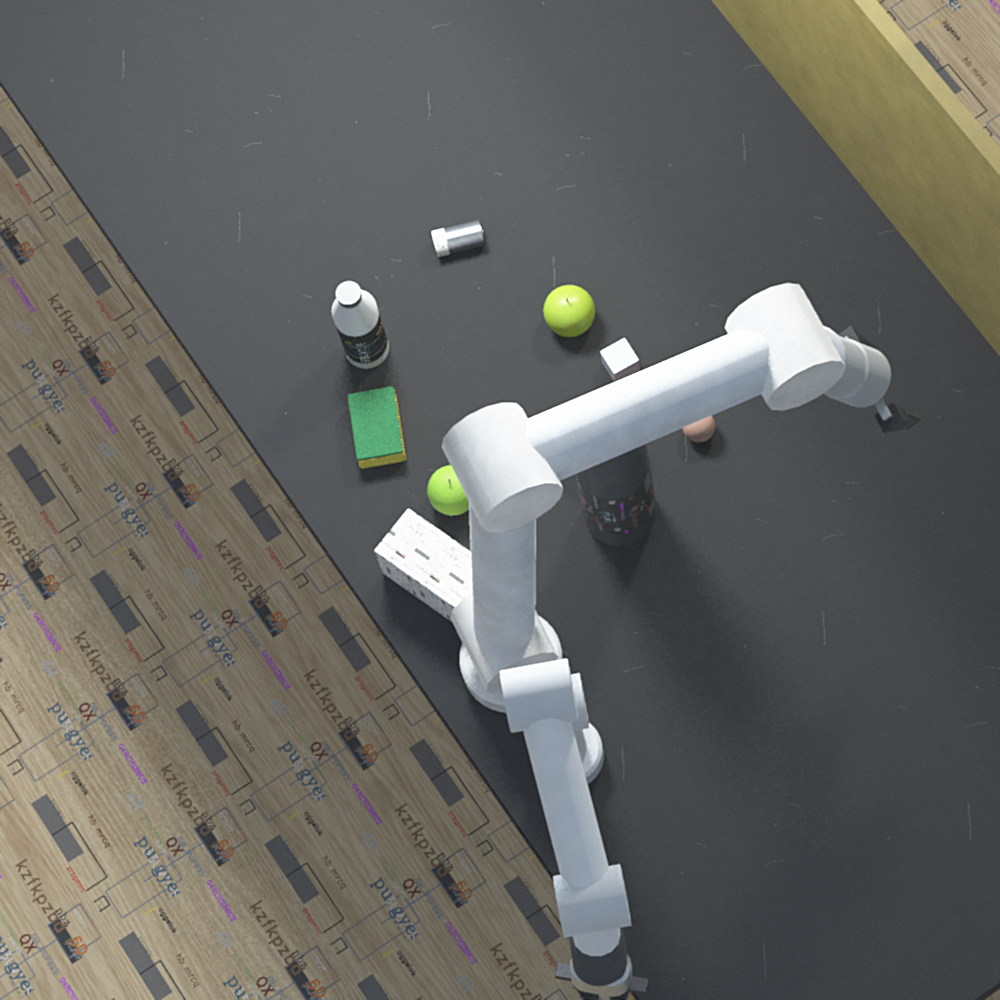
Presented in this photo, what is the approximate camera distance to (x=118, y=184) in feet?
14.09

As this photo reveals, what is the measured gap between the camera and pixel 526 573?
3.67 m

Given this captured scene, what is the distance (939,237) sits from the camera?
402.2cm

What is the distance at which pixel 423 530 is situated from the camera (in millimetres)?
3996

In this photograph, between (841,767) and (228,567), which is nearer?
(841,767)

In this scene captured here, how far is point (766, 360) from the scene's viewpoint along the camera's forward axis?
3515 millimetres

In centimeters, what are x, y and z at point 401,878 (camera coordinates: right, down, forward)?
(-14.1, 54.2, 479.9)

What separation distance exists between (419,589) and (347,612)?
96.0 centimetres

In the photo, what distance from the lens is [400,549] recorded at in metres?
3.99

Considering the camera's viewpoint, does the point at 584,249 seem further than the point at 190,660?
No

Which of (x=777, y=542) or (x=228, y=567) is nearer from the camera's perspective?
(x=777, y=542)

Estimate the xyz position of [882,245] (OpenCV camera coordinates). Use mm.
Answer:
(475, -316, 4157)

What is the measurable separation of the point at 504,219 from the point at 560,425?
81.6cm

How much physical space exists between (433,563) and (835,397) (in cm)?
57.9

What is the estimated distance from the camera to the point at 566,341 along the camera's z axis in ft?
13.62

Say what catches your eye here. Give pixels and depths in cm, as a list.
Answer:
- sponge [376,427]: 410.2 cm
- block [620,360]: 409.9 cm

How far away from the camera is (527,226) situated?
165.96 inches

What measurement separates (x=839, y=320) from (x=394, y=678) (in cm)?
108.4
